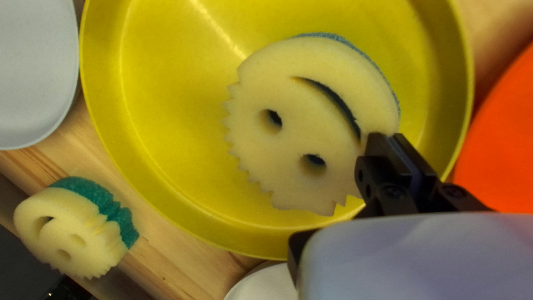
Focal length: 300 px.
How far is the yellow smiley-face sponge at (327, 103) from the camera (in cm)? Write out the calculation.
Real size ~ 9.8 cm
Edge pixels: (248, 176), (372, 62)
Size in pixels = sqrt((372 - 248)**2 + (176 - 62)**2) = 168 px
Depth = focal length * real size / size in pixels = 300 * 9.8 / 168 = 17.5 cm
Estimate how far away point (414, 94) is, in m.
0.185
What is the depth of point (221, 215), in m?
0.263
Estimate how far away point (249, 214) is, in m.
0.258
